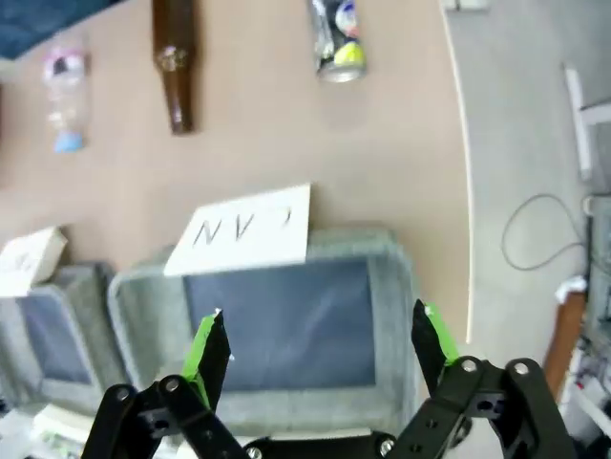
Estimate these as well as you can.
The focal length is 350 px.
Depth-wise, of the point at [245, 153] and the point at [508, 279], the nearer is the point at [245, 153].
The image puts the point at [341, 209] at a depth of 36 centimeters.
From the lens, the point at [438, 432] is about 7 centimeters away.
The Euclidean distance from the point at [176, 97] to the point at [341, 209] measures 22 centimeters.
The depth of the point at [176, 97] is 35 centimeters.
Along the camera's viewing axis, the point at [196, 187] is 39 centimeters out.
